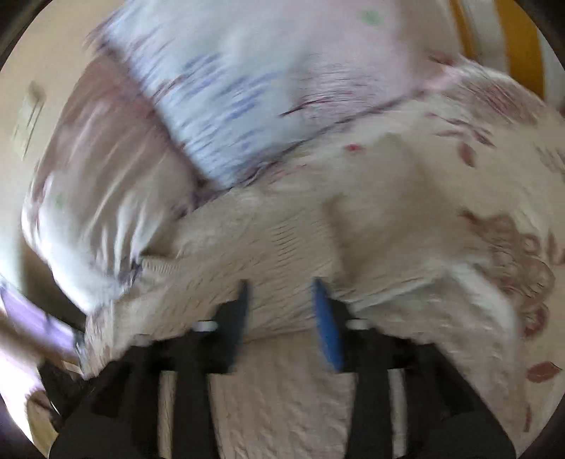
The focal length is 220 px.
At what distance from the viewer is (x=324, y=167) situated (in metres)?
0.23

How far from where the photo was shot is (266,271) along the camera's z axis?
17.9cm

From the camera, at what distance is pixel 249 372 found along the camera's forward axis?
0.465ft

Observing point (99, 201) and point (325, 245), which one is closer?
point (325, 245)

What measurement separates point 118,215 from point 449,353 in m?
0.39

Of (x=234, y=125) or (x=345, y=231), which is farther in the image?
(x=234, y=125)

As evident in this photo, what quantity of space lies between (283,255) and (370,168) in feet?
0.39

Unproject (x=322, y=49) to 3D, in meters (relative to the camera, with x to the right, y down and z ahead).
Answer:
(0.045, -0.196, 0.171)

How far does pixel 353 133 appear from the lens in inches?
9.34

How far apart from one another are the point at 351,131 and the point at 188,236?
0.25 m

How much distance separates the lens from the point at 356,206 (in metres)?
0.18

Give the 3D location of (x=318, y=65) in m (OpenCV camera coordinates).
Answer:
(0.041, -0.181, 0.186)

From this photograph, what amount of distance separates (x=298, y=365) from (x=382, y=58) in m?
0.32

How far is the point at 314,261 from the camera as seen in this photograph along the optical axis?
0.16 meters

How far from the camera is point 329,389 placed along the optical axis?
0.10 m

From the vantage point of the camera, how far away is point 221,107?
0.704 feet

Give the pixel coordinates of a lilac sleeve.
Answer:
(28,318)

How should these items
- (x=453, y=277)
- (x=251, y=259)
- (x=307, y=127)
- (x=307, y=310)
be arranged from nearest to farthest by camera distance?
(x=453, y=277)
(x=307, y=310)
(x=251, y=259)
(x=307, y=127)
